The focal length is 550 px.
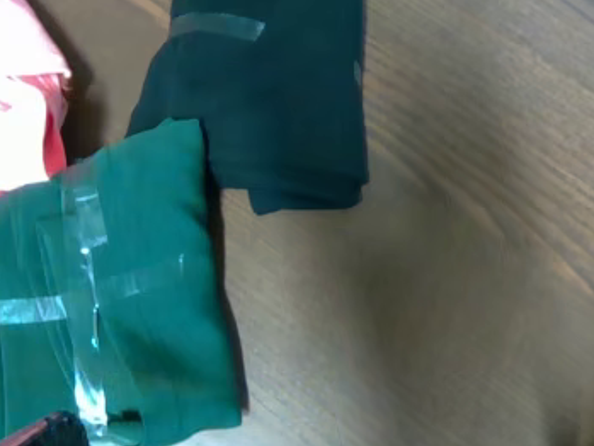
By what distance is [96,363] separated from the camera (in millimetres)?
288

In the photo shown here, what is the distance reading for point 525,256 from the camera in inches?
14.17

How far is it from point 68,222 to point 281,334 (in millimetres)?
135

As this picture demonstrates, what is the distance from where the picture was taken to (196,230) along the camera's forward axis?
12.38 inches

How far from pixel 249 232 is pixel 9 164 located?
0.456ft

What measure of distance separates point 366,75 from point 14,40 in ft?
0.73

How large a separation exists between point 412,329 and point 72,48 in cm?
29.3

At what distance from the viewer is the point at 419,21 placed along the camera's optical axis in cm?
41.0

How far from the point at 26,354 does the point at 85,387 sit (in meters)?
0.03

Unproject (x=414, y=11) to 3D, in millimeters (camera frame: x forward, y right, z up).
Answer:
(412, 88, 158)

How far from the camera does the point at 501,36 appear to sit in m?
0.41

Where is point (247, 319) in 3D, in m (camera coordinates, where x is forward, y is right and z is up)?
(0.339, -0.030, -0.059)

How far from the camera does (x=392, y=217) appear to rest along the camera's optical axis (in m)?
0.36

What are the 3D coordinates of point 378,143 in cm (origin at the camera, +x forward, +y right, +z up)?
(37.8, 5.6, 5.4)

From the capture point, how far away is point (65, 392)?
0.933 feet

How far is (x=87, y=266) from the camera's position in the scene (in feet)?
0.98

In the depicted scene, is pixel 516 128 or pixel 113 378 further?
pixel 516 128

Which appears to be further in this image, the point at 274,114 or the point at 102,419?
the point at 274,114

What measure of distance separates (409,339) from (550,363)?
0.09 m

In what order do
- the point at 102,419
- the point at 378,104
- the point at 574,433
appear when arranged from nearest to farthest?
the point at 102,419 → the point at 574,433 → the point at 378,104

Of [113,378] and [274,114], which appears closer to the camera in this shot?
[113,378]

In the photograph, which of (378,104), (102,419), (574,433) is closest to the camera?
(102,419)

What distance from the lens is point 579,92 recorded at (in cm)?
39.9
